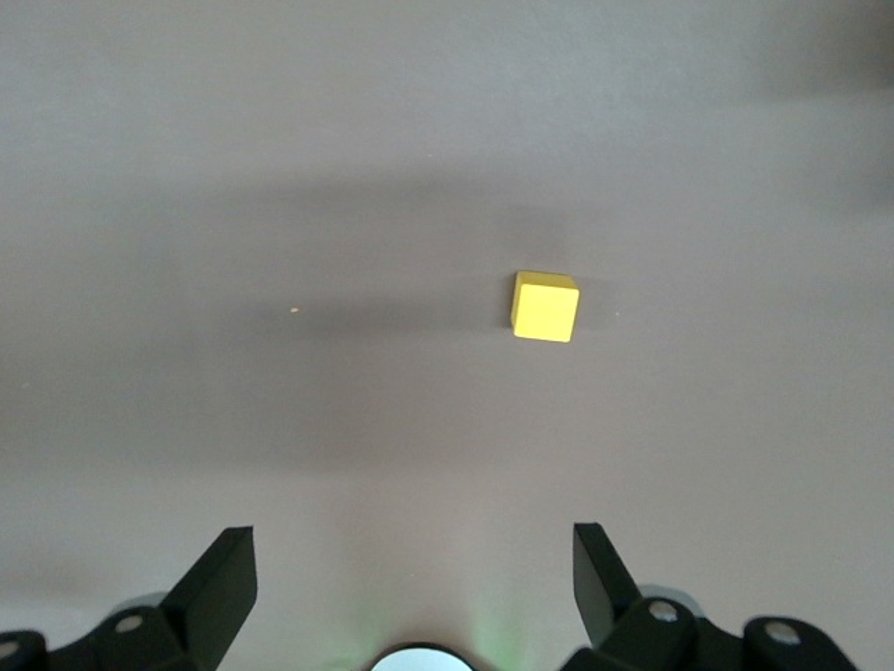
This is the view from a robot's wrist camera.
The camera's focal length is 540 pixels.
sideways offset the block at pixel (544, 306) vs gripper
I need it in meters.
Answer: Right by 0.096 m
How much distance separates the camera from the block at pixel (544, 306), in meters?
Answer: 0.477 m
